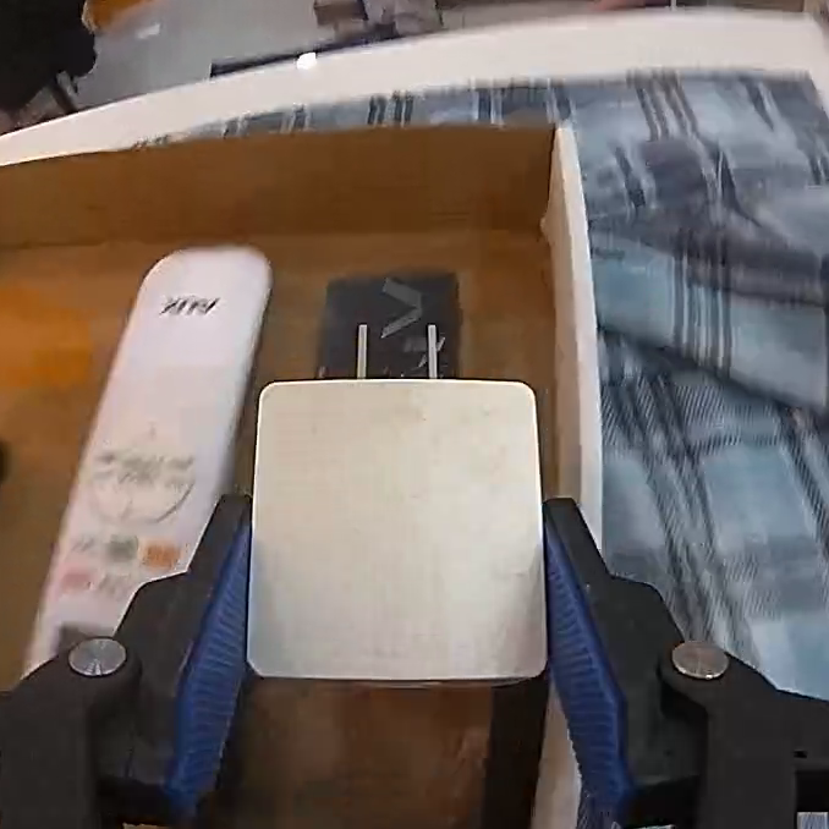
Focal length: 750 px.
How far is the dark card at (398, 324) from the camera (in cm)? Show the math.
Physical size ≈ 3.5 cm
Opposite edges: (319, 324), (461, 324)
Size in pixels = 461 − 319 = 142 px
Distance from the camera = focal length × physical size ÷ size in pixels = 750 × 3.5 ÷ 142 = 18.5 cm
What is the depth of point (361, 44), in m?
1.582
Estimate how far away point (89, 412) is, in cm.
20.5
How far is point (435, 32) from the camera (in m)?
1.555
